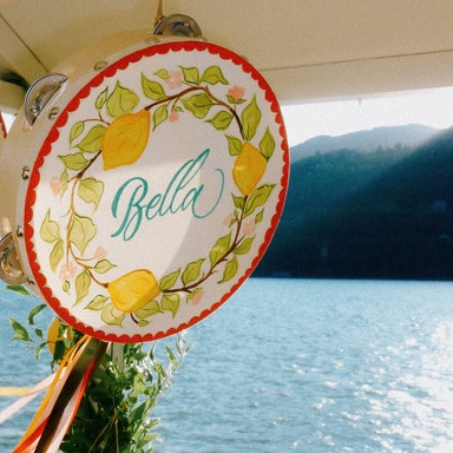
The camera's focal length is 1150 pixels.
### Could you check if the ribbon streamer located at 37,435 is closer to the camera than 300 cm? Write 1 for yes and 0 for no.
1

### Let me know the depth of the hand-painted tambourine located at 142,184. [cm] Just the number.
87.9

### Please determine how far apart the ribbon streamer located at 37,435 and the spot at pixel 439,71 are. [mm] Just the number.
910

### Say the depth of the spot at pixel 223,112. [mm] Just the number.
909

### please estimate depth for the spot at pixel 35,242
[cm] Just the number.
87.9

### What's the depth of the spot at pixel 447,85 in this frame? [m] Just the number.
1.694

